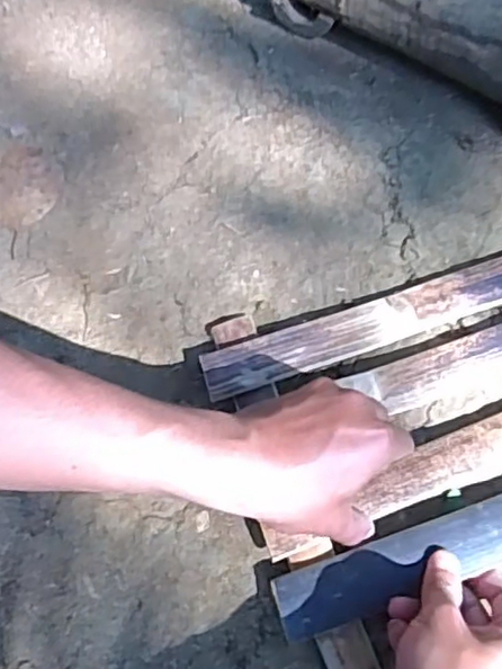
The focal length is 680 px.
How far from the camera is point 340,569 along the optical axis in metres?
0.448

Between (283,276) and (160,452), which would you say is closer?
(160,452)

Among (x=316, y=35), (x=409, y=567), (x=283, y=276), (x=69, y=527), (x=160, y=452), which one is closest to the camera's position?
(x=160, y=452)

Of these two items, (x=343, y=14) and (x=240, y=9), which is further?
(x=240, y=9)

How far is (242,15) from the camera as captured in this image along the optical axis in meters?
0.634

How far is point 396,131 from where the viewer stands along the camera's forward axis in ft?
1.905

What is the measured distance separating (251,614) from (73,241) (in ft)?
1.042

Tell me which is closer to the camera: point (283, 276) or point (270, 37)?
point (283, 276)

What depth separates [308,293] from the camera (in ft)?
1.744

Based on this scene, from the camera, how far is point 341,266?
0.535 meters

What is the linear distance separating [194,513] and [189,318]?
0.480 feet

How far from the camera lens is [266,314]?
0.529m

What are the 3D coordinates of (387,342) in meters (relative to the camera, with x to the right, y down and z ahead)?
(0.101, 0.006, 0.495)

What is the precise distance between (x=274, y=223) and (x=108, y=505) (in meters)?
0.248

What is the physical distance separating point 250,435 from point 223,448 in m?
0.020

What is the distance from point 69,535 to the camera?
487 mm

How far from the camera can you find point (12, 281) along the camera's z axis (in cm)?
55.6

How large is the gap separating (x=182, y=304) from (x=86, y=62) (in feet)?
0.887

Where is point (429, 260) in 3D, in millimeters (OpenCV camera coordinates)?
(141, -58, 528)

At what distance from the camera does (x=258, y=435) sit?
0.373 m

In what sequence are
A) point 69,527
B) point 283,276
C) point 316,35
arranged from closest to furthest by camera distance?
point 69,527 → point 283,276 → point 316,35

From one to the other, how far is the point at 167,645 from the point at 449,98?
0.487 meters

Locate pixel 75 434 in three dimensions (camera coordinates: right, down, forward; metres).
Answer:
(-0.081, 0.046, 0.327)
